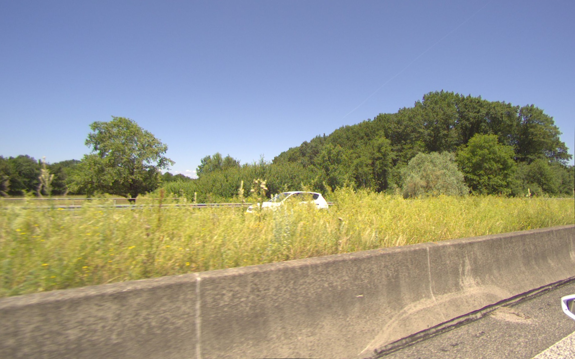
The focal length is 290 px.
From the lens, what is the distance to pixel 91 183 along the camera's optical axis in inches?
1697

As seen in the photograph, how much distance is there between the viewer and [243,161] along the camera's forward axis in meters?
60.6

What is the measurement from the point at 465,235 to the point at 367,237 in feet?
5.01

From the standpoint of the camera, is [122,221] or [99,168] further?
[99,168]

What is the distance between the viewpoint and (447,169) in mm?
52799

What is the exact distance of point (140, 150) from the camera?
39870mm

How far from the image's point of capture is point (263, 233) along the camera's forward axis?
3.21 metres

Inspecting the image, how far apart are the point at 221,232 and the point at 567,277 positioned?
5.59 metres

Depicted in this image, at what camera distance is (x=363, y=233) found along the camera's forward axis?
133 inches

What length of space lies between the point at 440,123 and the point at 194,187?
2586 inches

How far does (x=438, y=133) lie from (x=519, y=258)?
254 ft

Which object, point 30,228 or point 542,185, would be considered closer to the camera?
point 30,228

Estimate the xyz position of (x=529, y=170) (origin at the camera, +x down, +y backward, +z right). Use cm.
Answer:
(-221, -6194, 5034)

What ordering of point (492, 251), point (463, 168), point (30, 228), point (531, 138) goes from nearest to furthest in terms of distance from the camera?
1. point (30, 228)
2. point (492, 251)
3. point (463, 168)
4. point (531, 138)

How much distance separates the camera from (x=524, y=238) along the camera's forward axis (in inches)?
177

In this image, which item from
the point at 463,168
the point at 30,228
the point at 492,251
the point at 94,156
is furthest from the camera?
the point at 463,168

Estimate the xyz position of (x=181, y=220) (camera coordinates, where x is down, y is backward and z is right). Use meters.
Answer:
(0.47, -3.65, -1.34)

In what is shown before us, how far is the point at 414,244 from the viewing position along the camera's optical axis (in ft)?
10.8

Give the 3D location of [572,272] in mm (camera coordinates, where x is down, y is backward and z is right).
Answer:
(1470, -4974, 4770)

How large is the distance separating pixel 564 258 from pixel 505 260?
6.42 feet

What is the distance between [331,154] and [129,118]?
29.4m

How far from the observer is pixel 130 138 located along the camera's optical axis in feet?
122

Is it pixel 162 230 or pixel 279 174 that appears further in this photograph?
pixel 279 174
